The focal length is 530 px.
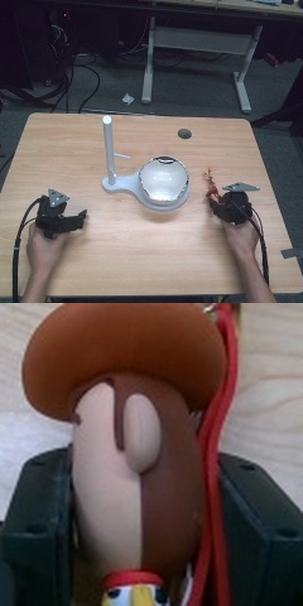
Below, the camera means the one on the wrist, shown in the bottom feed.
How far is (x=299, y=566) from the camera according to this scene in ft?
0.241

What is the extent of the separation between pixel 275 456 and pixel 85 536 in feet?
0.191

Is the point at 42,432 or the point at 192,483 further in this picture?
the point at 42,432

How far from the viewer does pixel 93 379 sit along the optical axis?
8.7 centimetres

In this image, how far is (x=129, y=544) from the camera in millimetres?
80

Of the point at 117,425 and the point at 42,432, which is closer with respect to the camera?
the point at 117,425

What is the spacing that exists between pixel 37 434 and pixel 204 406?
45 mm

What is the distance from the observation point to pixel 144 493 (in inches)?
3.19

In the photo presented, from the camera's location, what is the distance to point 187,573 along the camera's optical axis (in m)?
0.089

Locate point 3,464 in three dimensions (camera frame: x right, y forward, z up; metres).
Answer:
(-0.034, 0.118, -0.002)

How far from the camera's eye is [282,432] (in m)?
0.129

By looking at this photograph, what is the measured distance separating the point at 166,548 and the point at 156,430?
1.8cm

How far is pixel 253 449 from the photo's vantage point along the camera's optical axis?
126 millimetres

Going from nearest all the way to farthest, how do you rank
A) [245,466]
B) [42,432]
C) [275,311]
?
[245,466]
[42,432]
[275,311]

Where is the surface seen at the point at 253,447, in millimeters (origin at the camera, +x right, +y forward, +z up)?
(23, 126, 2)

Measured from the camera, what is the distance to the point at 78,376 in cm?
8.7

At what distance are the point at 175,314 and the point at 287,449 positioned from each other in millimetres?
55

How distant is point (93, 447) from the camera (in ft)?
0.274

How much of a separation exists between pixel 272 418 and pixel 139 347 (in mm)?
56

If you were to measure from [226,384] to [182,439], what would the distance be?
27 mm

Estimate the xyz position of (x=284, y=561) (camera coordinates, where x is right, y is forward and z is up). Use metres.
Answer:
(0.018, 0.073, -0.015)

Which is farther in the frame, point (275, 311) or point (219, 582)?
point (275, 311)

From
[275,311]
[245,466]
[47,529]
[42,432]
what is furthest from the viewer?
[275,311]
